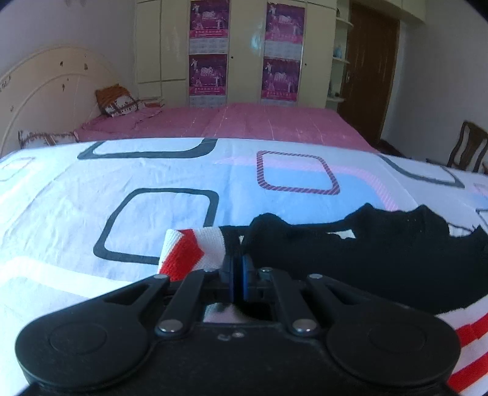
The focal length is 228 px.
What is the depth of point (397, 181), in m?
0.30
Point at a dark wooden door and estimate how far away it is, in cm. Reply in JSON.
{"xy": [372, 69], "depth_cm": 223.2}
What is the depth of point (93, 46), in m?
1.09
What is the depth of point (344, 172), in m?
0.31
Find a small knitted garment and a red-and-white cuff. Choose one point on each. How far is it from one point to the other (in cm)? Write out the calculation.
Small knitted garment: pixel (381, 262), depth ~ 16.4 cm
Red-and-white cuff: pixel (192, 249), depth ~ 15.1 cm
Offset in the image plane ~ 15.6 cm
Depth offset = 16.4 - 15.1 = 1.3 cm
Total distance = sqrt(offset in the image plane**2 + depth offset**2) = sqrt(15.6**2 + 1.3**2) = 15.7 cm
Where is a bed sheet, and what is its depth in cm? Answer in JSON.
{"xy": [76, 213], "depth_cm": 20.5}
